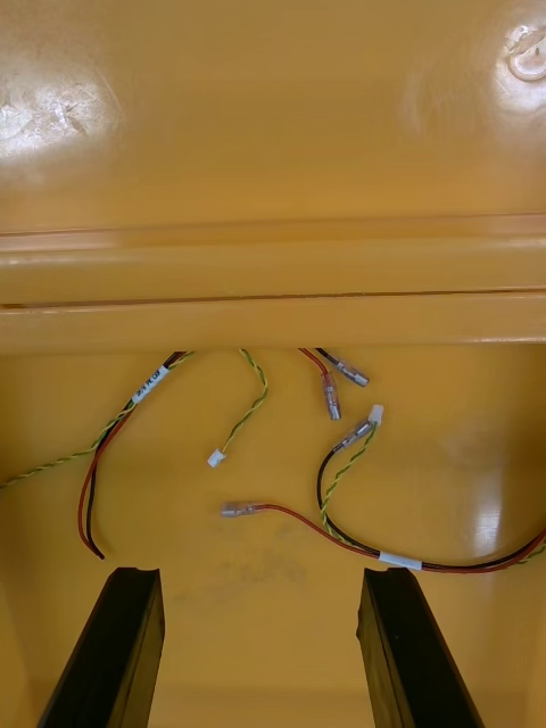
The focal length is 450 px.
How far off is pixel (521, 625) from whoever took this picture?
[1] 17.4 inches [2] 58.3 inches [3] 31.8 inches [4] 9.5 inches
[4] 9.5 inches
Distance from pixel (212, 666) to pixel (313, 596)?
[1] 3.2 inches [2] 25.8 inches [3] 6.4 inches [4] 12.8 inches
[1] 3.2 inches
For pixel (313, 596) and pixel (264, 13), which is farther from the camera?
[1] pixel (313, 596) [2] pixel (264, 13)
[1] pixel (313, 596)
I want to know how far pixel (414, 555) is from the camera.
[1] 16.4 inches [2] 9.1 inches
[2] 9.1 inches
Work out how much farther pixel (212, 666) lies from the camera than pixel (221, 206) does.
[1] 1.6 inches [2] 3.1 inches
[2] 3.1 inches
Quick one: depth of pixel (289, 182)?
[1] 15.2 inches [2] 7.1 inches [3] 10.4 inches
[2] 7.1 inches
